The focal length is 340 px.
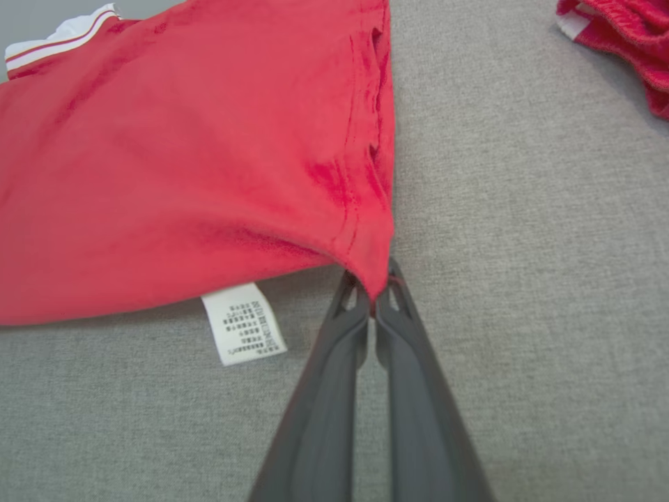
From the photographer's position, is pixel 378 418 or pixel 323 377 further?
pixel 378 418

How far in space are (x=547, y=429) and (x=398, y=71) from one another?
0.683 ft

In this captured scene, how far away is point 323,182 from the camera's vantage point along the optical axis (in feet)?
0.570

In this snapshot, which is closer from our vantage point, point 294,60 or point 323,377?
point 323,377

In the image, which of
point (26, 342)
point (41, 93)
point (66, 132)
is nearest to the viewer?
point (26, 342)

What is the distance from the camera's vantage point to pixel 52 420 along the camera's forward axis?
0.190m

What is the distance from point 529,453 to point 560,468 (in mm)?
12

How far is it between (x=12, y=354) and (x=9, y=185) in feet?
0.421

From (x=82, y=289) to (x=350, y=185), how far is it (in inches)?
6.07

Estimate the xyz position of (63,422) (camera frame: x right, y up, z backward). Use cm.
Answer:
(-14.0, -8.8, -18.8)

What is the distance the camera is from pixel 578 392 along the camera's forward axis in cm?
12.3

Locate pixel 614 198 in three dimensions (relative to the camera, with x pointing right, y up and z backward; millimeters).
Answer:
(130, 25, -143)

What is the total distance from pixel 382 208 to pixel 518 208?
0.216 feet

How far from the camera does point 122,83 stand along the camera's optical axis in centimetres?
28.3

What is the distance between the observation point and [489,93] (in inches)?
7.24

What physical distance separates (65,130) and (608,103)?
1.204 ft

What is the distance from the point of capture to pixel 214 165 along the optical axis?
20.2 cm

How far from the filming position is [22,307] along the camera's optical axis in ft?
0.690

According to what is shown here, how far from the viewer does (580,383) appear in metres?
0.124

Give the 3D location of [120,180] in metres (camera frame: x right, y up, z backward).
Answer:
(-0.132, 0.044, -0.225)

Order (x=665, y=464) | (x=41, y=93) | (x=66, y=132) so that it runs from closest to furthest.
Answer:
1. (x=665, y=464)
2. (x=66, y=132)
3. (x=41, y=93)

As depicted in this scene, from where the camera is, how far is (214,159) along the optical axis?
204 millimetres
